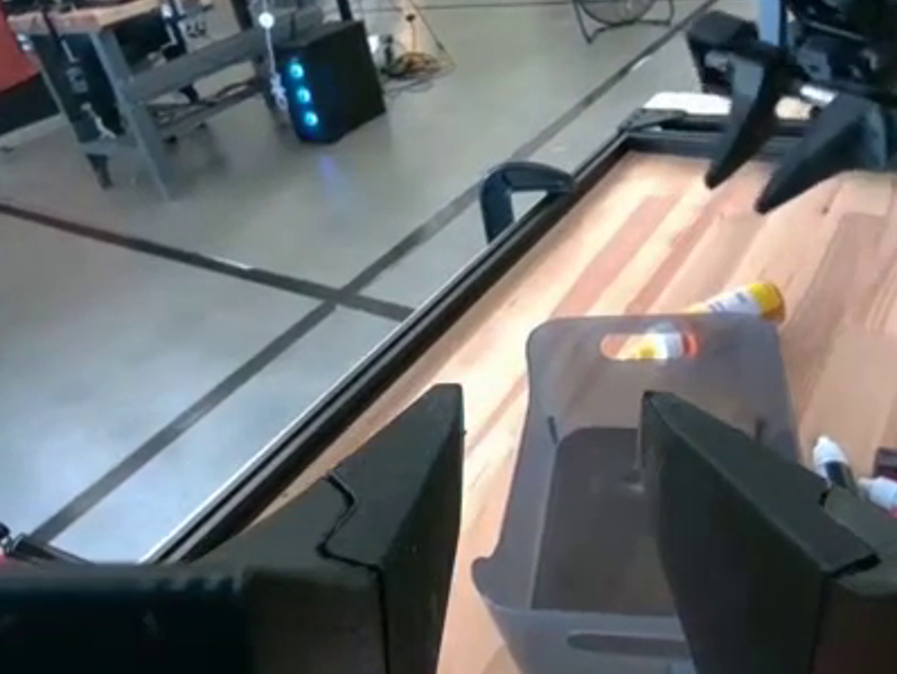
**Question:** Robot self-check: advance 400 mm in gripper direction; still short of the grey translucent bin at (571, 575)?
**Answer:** nope

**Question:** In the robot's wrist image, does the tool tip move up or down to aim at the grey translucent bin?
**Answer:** down

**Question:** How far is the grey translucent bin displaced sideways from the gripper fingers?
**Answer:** right: 27 mm

